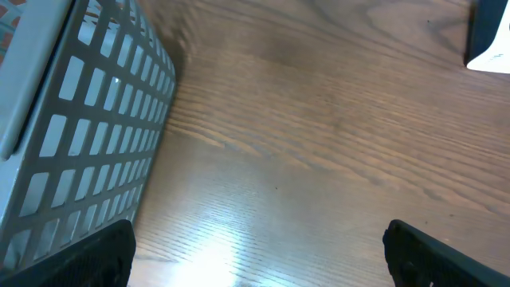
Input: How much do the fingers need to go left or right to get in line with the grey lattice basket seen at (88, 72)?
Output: left: 11.1 cm
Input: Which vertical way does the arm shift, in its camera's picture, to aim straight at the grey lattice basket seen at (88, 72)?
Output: up
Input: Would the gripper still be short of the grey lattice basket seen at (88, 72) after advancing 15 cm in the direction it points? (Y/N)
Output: N
